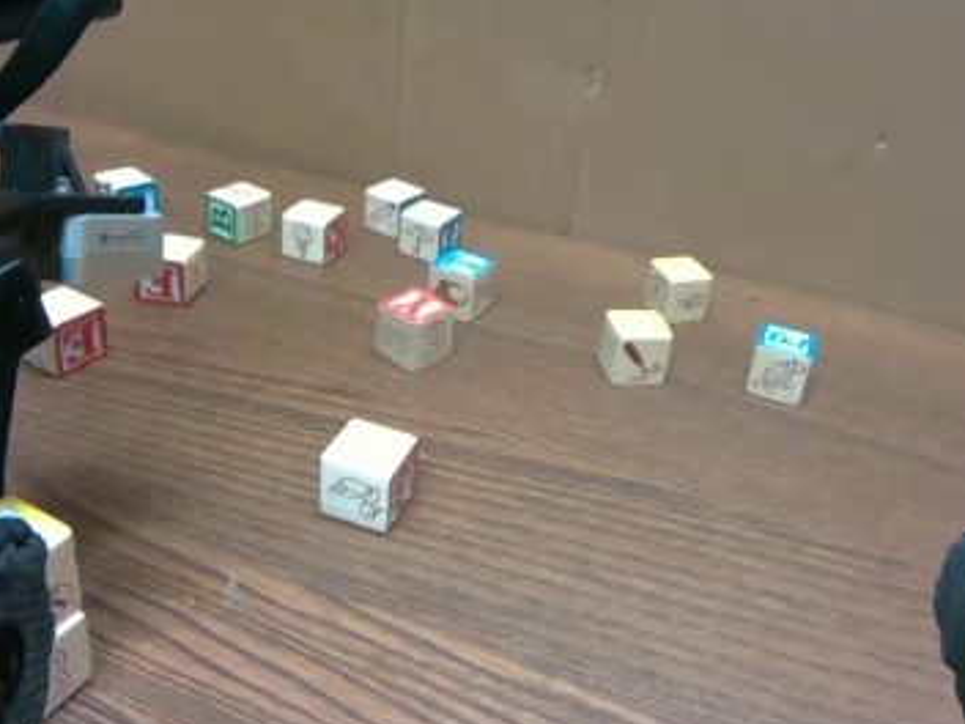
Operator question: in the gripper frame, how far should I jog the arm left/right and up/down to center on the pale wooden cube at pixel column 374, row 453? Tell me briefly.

Go 2.3 inches to the left and 6.1 inches down.

